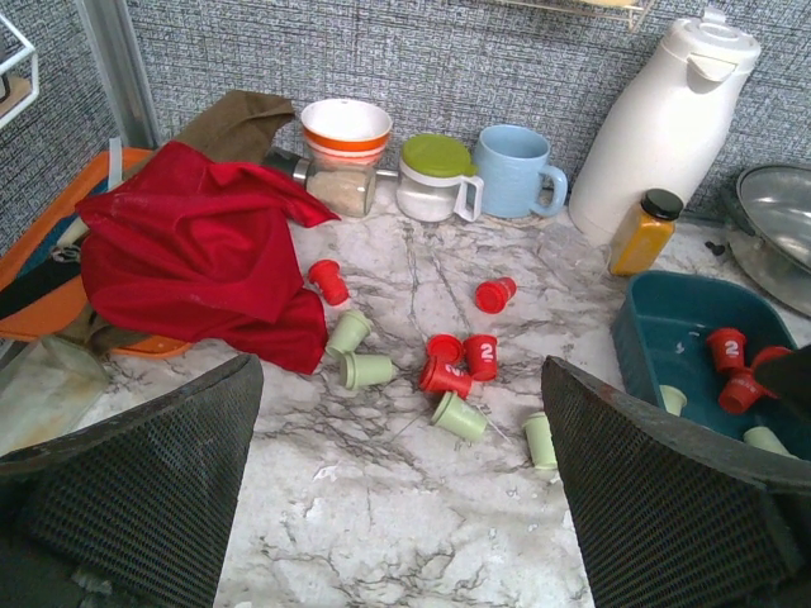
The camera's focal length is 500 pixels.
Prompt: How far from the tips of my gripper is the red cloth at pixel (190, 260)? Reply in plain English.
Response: The straight-line distance between the gripper tips and the red cloth is 377 mm.

